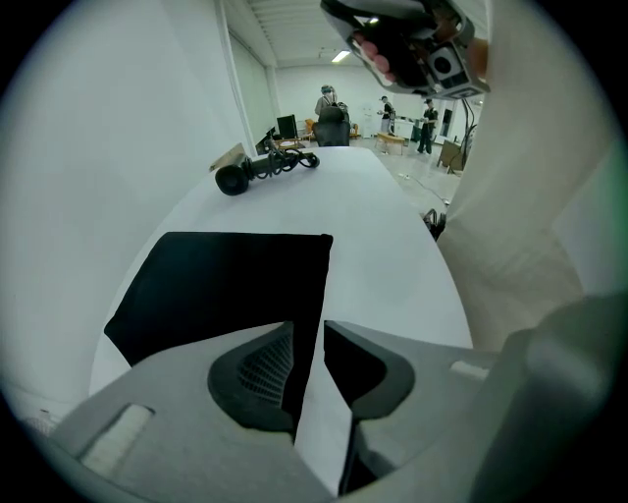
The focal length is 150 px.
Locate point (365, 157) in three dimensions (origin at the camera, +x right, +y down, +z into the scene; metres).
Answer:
(0.155, -0.257, 0.367)

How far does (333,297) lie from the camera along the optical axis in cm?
14.6

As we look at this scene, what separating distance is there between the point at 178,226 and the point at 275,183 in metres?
0.248

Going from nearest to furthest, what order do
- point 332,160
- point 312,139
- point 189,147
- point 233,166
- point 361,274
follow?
point 361,274 < point 233,166 < point 332,160 < point 189,147 < point 312,139

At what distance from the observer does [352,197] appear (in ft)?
0.806

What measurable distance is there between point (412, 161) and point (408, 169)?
0.571 meters

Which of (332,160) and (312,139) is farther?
(312,139)

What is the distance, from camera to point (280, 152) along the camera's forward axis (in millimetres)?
290

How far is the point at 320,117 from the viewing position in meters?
1.445

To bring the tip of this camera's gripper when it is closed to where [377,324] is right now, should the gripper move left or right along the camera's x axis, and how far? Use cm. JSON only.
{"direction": "right", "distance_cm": 5.4}

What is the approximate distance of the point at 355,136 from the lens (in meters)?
3.683

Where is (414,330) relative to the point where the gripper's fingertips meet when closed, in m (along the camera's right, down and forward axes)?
(0.091, 0.024, 0.004)

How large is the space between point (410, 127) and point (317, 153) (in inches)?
197.53

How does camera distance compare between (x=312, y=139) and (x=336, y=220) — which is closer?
(x=336, y=220)

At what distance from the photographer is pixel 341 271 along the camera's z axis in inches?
6.40

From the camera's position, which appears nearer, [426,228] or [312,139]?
[426,228]

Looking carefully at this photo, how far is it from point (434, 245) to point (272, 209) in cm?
25.6

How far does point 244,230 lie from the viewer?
0.741 feet

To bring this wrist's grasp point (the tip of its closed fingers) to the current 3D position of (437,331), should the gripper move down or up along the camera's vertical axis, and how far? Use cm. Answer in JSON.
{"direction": "down", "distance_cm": 2.7}

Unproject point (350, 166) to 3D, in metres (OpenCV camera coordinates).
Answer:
(0.099, -0.202, 0.332)

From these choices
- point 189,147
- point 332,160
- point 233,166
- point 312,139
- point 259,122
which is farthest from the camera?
point 312,139

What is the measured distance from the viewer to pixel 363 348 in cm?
6.4

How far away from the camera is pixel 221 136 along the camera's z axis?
2.530 ft

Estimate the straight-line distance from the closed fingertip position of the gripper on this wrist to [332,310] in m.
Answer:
0.031

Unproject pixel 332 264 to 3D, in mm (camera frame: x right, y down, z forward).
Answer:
(25, 19, 170)

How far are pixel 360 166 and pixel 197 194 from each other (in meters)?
0.461

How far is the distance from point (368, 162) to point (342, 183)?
14.1 centimetres
